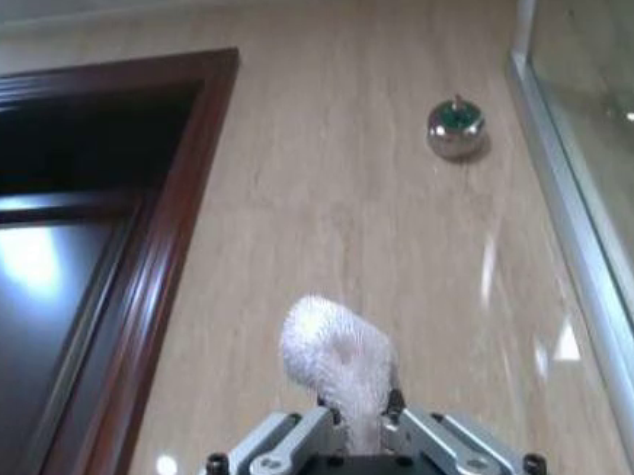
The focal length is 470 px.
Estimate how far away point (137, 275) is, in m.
0.64
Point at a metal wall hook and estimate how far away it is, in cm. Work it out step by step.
Pixel: (455, 130)
Edges: (428, 140), (483, 117)
Span in the image = sqrt((483 - 428)**2 + (140 - 117)**2) = 60 px
Real span ~ 8.8 cm
Depth = focal length * real span / span in the image = 470 * 8.8 / 60 = 68.9 cm
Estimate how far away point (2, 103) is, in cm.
94.6
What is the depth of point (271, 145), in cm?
79.3
